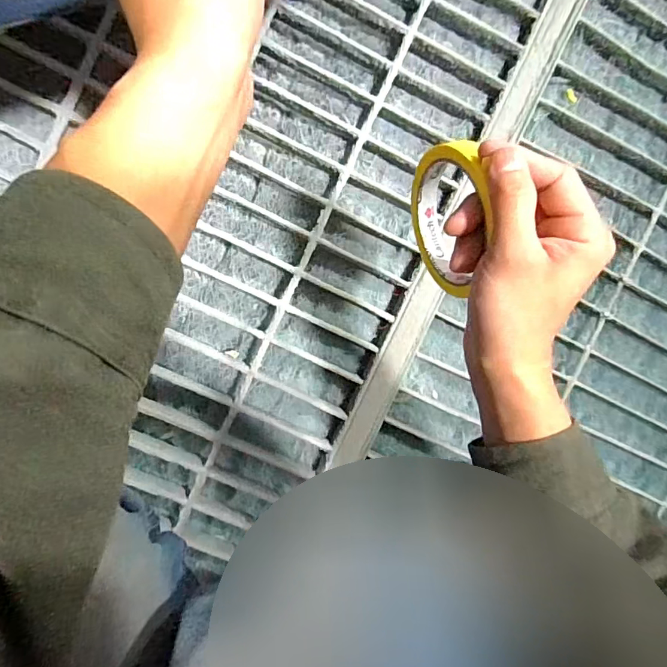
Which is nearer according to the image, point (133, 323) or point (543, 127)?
point (133, 323)

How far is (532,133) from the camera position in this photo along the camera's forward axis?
0.517 m

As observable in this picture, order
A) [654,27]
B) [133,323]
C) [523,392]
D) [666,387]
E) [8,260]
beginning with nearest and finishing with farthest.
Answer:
[8,260] → [133,323] → [523,392] → [654,27] → [666,387]

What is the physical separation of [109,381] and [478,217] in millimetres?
204

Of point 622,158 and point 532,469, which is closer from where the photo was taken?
point 532,469

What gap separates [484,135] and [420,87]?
0.283ft

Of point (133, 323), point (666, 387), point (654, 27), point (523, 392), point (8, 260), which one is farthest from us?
point (666, 387)

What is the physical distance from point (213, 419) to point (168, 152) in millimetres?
401

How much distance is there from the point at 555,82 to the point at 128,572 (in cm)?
58.2

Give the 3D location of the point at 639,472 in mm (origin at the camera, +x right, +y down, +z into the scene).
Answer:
(387, 175, 598)

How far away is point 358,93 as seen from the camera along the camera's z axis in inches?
19.26

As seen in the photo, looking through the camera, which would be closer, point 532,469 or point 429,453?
point 532,469

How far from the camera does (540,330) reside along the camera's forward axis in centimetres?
25.3

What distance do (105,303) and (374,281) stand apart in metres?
0.395

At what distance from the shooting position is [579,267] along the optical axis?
245 millimetres

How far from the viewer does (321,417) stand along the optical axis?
52.9 centimetres

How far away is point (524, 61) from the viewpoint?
496 mm

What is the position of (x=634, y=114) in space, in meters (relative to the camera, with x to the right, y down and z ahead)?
(0.332, -0.242, 0.522)

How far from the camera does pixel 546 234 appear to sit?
0.826ft

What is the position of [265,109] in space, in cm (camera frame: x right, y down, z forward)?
(-7.6, -25.0, 52.8)

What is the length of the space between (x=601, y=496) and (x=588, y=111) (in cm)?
44.9

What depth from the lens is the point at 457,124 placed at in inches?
20.20

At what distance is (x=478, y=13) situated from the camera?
1.659 feet
